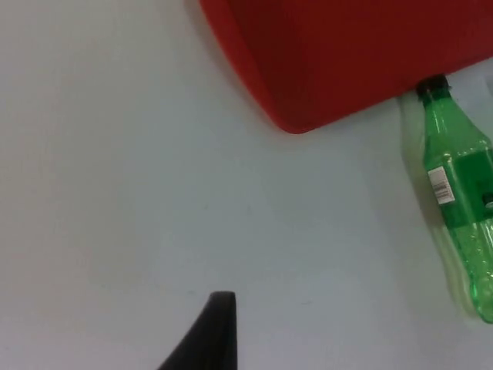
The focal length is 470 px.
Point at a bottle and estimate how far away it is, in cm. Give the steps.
Position in the image: (457, 159)
Edge pixels: (452, 98), (472, 302)
Apparent size = sqrt((472 - 452)^2 + (302 - 98)^2) = 205 px
True size ≈ 19.6 cm
Depth = focal length * true size / apparent size = 470 * 19.6 / 205 = 44.9 cm
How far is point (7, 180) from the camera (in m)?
0.379
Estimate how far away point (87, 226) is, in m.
0.387
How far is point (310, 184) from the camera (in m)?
0.445
